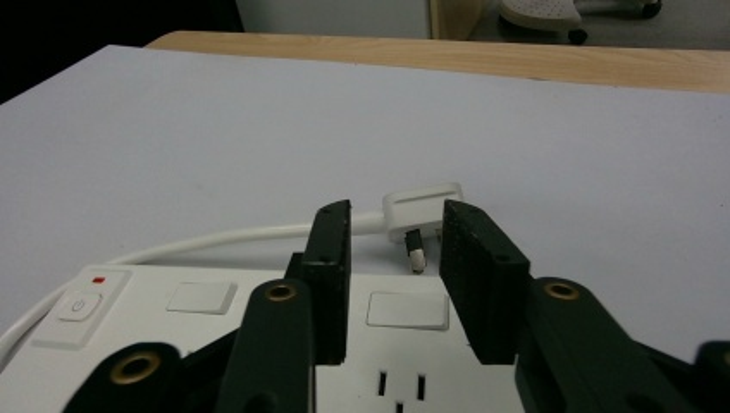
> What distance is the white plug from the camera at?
approximately 16.1 centimetres
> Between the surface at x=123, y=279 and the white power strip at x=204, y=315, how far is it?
approximately 5.3 centimetres
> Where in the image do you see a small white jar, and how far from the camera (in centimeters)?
I can't see the small white jar here.
